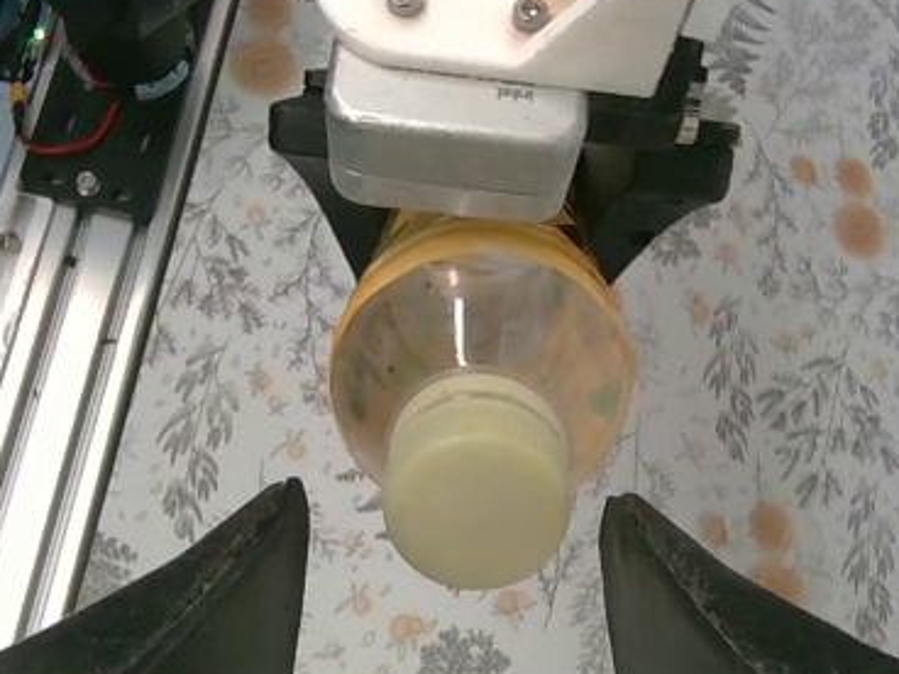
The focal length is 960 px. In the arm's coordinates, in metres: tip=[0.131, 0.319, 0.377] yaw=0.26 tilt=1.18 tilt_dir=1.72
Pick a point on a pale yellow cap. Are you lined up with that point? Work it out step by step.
Pale yellow cap: pixel (477, 492)
Going straight down, the gripper lands at: (452, 512)
Offset right in the image ≈ 0.003 m
Offset up in the image ≈ 0.003 m
Image right, in the arm's axes = (cos(yaw), sin(yaw)) = (cos(0.26), sin(0.26)) = (0.966, 0.257)
Image up, in the arm's axes = (-sin(yaw), cos(yaw)) = (-0.257, 0.966)
Move = offset right × image right + offset up × image up = 0.003 × (0.966, 0.257) + 0.003 × (-0.257, 0.966) = (0.002, 0.004) m
New position = tip + move = (0.131, 0.319) + (0.002, 0.004) = (0.133, 0.323) m
Length of the move = √(0.002² + 0.004²) = 0.004 m
Lined up (within 0.02 m)? 0.004 < 0.02, so yes
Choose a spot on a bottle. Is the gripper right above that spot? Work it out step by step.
Bottle: pixel (484, 350)
Going straight down, the gripper lands at: (452, 512)
Offset right in the image ≈ 0.010 m
Offset up in the image ≈ 0.033 m
Image right, in the arm's axes = (cos(yaw), sin(yaw)) = (cos(0.26), sin(0.26)) = (0.966, 0.257)
Image up, in the arm's axes = (-sin(yaw), cos(yaw)) = (-0.257, 0.966)
Move = offset right × image right + offset up × image up = 0.010 × (0.966, 0.257) + 0.033 × (-0.257, 0.966) = (0.001, 0.034) m
New position = tip + move = (0.131, 0.319) + (0.001, 0.034) = (0.132, 0.353) m
Length of the move = √(0.001² + 0.034²) = 0.034 m
Lined up (within 0.02 m)? 0.034 ≥ 0.02, so no
